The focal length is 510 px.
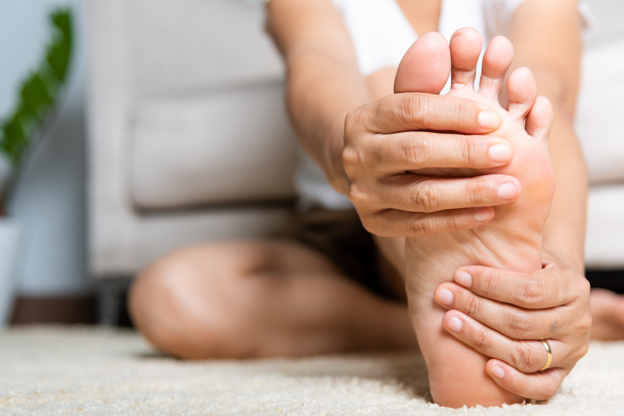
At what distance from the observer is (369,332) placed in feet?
2.43

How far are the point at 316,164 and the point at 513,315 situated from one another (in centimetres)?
46

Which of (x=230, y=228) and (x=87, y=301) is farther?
(x=87, y=301)

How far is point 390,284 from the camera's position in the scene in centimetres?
77

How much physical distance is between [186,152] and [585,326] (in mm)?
905

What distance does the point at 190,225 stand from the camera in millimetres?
1123

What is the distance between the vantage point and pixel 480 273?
35cm

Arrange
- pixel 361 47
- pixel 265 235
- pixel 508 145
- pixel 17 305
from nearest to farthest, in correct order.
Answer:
1. pixel 508 145
2. pixel 361 47
3. pixel 265 235
4. pixel 17 305

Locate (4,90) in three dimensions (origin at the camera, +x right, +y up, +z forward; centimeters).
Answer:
(-103, 39, 171)

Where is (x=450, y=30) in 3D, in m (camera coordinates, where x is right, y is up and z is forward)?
(0.15, 0.19, 0.56)

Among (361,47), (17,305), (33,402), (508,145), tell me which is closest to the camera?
(508,145)

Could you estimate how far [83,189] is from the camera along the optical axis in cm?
165

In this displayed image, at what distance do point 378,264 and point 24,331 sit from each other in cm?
92

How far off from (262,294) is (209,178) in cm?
45

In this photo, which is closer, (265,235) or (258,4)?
(265,235)

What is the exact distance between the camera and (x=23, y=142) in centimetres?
142

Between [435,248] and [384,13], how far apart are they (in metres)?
0.41

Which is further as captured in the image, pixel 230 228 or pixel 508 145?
pixel 230 228

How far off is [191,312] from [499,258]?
17.7 inches

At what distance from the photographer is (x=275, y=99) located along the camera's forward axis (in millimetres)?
1080

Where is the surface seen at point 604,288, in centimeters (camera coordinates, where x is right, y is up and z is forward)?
(63, -17, 111)

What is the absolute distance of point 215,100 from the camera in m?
1.13

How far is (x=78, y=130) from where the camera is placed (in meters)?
1.67
